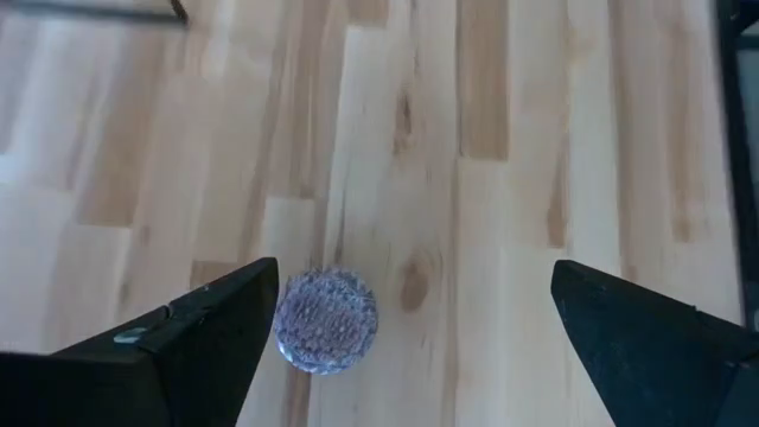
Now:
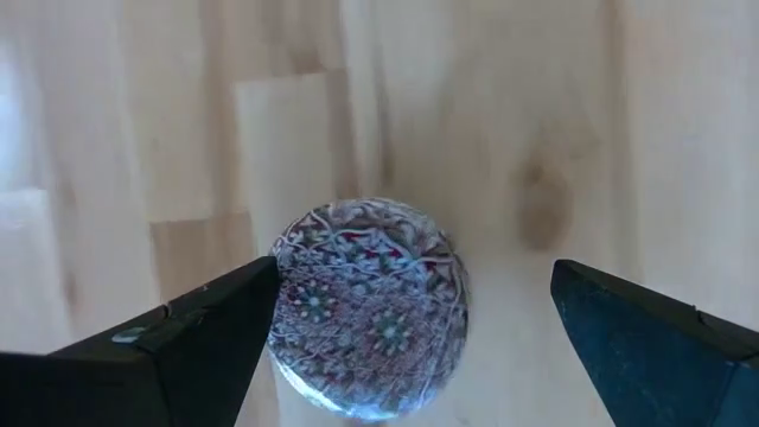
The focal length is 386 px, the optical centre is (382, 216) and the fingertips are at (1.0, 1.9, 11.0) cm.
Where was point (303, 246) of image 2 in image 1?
[307, 283]
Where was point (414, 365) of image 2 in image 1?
[351, 345]
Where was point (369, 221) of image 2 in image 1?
[341, 276]
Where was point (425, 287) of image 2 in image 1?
[362, 310]
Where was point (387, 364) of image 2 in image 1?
[338, 344]
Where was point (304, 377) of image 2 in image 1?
[294, 350]
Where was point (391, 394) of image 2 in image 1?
[339, 358]
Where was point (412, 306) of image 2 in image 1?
[354, 317]
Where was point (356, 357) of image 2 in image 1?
[323, 340]
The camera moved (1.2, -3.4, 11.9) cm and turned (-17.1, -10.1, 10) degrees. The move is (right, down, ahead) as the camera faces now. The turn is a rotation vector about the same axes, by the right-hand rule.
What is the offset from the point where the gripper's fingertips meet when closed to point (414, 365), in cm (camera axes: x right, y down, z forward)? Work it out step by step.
In image 1: (351, 345)
Lens distortion: small
Without the rotation = (351, 345) rotated by (17.1, 10.1, -10) degrees = (431, 223)
Disparity in y = 223 - 365 = -142 px
Pixels from centre = 223 - 216 = 7 px
Depth = (focal length * move down - pixels from centre * move ahead) / disparity = (386 * (-3.4) - 7 * 11.9) / (-142) = (-1312.4 - 83.3) / (-142) = -1395.7 / (-142) = 9.8 cm
Right of the camera = (x - centre x) * depth / focal length = (414 - 382) * 9.8 / 386 = 0.8 cm
Down from the camera = (y - centre y) * depth / focal length = (365 - 216) * 9.8 / 386 = 3.8 cm
Offset = (right, down, depth) - fingertips = (0.8, 3.8, 9.8) - (1.0, 1.9, 11.0) = (-0.2, 1.9, -1.2) cm
Would closing now pinch that exact spot? maybe
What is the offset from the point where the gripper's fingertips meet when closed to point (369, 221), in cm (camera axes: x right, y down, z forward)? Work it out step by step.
In image 1: (341, 276)
Lens distortion: small
Without the rotation = (341, 276) rotated by (17.1, 10.1, -10) degrees = (410, 160)
Disparity in y = 160 - 221 = -61 px
Pixels from centre = 160 - 216 = -56 px
Depth = (focal length * move down - pixels from centre * move ahead) / disparity = (386 * (-3.4) - (-56) * 11.9) / (-61) = (-1312.4 - (-666.4)) / (-61) = -646 / (-61) = 10.6 cm
Right of the camera = (x - centre x) * depth / focal length = (369 - 382) * 10.6 / 386 = -0.4 cm
Down from the camera = (y - centre y) * depth / focal length = (221 - 216) * 10.6 / 386 = 0.1 cm
Offset = (right, down, depth) - fingertips = (-0.4, 0.1, 10.6) - (1.0, 1.9, 11.0) = (-1.4, -1.8, -0.4) cm
Would closing now pinch that exact spot? no
